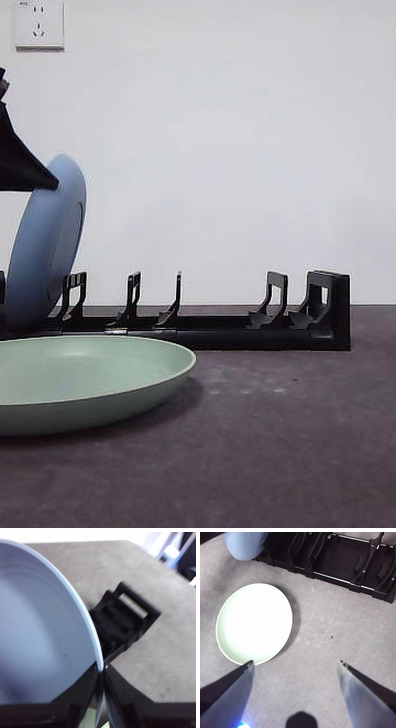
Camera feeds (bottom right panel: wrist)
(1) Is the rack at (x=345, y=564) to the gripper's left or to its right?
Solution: For the rack at (x=345, y=564), it's right.
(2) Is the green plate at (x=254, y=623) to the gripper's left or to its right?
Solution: For the green plate at (x=254, y=623), it's left.
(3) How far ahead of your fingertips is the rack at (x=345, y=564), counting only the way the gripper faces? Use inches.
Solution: Approx. 12.9 in.
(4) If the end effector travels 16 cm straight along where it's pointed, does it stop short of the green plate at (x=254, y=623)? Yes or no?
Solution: Yes.
